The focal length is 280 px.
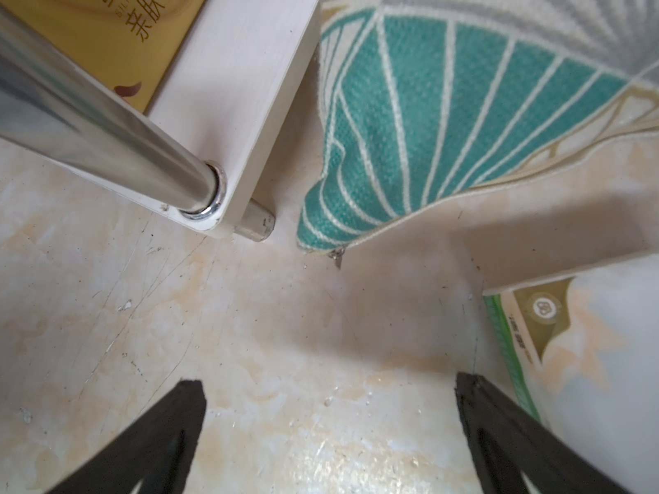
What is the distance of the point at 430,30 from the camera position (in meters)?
0.064

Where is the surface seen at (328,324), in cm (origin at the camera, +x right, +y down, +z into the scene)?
(0.0, 4.7, 18.2)

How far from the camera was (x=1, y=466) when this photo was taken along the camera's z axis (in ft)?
0.720

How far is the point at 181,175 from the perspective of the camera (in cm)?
12.1

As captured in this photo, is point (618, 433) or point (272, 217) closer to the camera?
point (618, 433)

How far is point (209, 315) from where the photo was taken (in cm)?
20.3

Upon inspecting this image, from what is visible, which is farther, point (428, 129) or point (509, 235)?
point (509, 235)

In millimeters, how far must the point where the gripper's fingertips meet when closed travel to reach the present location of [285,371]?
96

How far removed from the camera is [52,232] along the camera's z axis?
0.256 meters

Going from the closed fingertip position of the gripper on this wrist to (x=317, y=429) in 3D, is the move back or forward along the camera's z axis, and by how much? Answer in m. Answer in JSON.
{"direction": "forward", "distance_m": 0.076}

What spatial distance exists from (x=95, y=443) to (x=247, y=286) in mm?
157

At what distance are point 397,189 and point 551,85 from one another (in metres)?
0.044

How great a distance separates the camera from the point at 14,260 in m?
0.260

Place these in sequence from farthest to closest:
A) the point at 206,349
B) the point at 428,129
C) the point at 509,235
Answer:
1. the point at 206,349
2. the point at 509,235
3. the point at 428,129

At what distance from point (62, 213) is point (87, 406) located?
0.535 feet

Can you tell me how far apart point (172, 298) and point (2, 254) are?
0.204m

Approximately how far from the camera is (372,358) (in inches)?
6.79

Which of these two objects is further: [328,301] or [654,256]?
[328,301]

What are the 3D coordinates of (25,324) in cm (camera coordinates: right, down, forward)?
(-26.7, 6.3, 24.2)

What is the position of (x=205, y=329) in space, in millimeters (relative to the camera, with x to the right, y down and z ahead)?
(-91, 56, 202)

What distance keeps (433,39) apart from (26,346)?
35.5cm

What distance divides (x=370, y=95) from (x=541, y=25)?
1.59 inches

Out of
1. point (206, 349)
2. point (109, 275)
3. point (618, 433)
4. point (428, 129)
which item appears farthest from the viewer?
point (109, 275)

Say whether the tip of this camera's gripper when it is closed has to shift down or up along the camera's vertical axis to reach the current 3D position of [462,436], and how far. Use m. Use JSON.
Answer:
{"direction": "down", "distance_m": 0.048}

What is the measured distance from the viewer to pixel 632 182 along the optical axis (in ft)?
0.519

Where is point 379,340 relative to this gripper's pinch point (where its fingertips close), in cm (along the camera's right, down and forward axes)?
(3.1, 0.5, 7.8)

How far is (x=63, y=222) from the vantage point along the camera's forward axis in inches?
10.04
